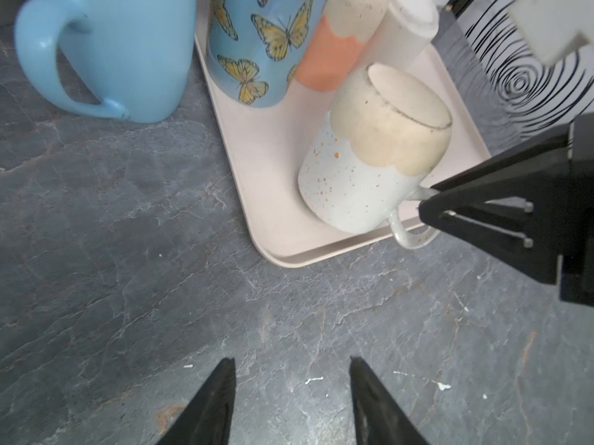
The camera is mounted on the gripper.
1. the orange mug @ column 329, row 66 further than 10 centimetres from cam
Yep
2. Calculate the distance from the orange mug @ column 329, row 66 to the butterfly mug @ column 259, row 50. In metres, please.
Estimated: 0.095 metres.
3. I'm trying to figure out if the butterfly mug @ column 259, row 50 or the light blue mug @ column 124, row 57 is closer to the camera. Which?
The light blue mug is nearer.
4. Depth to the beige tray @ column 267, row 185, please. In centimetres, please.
The camera is 22.2 centimetres from the beige tray @ column 267, row 185.
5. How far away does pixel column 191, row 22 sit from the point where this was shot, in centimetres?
Approximately 15.2 centimetres.
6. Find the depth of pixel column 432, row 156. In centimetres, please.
It's 16.1 centimetres away.
